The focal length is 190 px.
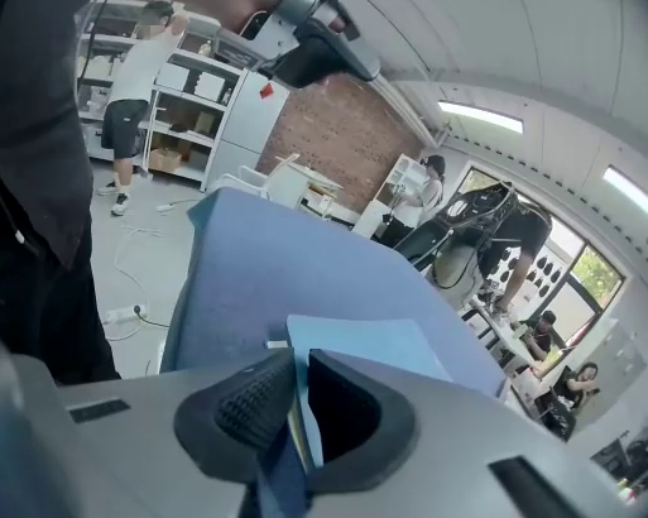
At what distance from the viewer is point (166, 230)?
1.257 metres

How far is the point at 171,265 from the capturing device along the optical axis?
3.463ft

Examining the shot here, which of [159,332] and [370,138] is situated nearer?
[159,332]

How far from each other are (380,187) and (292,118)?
2.413m

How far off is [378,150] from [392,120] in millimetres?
678

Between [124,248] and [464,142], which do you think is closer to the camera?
[124,248]

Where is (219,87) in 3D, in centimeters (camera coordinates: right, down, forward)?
(-108.3, -186.0, 146.2)

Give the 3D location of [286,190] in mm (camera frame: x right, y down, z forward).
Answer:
(-457, -849, 2249)

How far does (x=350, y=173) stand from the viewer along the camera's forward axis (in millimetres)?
3662

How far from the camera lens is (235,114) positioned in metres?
1.735

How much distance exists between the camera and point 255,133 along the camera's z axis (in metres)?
1.981

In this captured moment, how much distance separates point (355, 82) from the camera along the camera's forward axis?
253.1 cm

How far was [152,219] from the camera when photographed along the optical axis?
1.250m

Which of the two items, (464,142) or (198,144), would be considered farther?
(464,142)

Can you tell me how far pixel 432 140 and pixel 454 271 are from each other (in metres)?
3.957

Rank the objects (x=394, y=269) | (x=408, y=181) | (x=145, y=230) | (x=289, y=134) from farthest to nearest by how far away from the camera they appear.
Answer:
(x=408, y=181)
(x=289, y=134)
(x=145, y=230)
(x=394, y=269)

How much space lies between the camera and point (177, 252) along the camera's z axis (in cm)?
117.5

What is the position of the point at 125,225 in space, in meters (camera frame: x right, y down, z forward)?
(-1.517, -0.256, 1.027)

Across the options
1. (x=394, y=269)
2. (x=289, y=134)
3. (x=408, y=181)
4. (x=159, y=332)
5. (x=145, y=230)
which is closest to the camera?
(x=394, y=269)

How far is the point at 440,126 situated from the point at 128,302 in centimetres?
539.1

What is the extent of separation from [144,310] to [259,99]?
92.62 inches

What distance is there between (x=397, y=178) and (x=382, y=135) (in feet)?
3.042

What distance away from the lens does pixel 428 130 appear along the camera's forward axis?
369.0 centimetres
